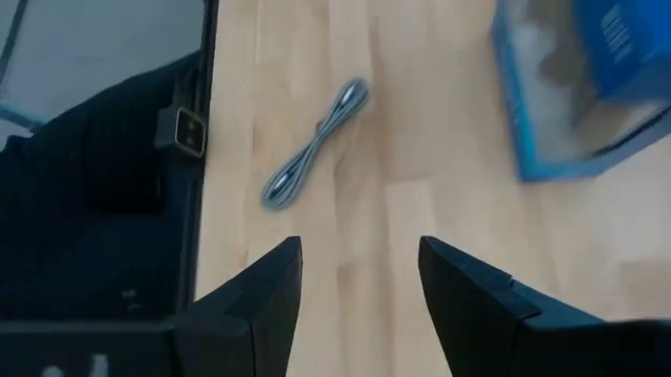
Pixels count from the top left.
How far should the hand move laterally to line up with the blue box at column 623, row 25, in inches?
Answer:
right by 4.7
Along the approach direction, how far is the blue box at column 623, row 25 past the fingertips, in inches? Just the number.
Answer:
2.8
